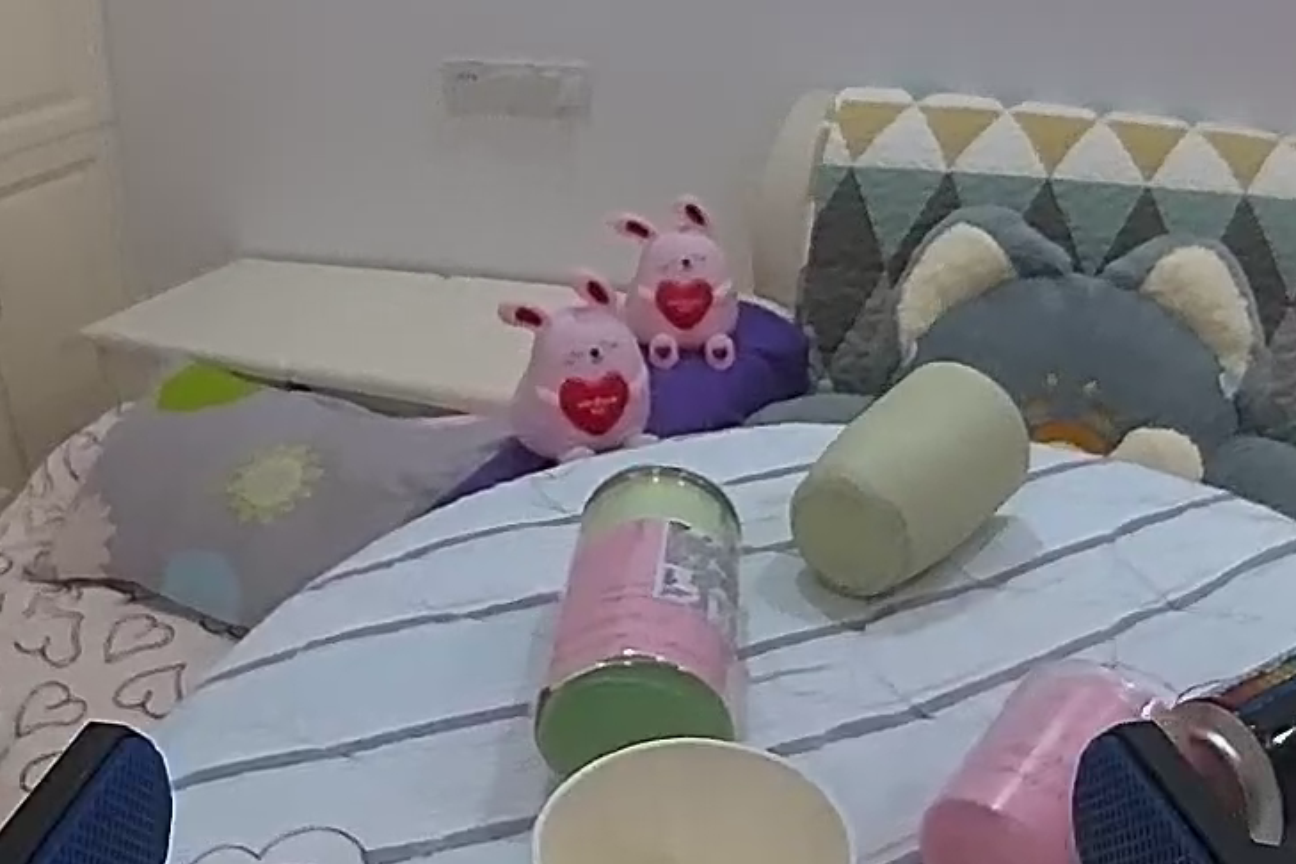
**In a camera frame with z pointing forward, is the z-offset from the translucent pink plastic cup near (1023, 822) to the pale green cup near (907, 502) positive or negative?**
positive

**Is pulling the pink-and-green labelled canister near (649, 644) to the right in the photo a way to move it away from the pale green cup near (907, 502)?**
no

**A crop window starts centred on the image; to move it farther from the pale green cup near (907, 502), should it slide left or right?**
left

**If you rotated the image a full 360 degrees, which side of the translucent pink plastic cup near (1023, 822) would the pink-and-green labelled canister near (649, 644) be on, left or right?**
left

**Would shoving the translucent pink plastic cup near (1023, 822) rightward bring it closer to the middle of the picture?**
no

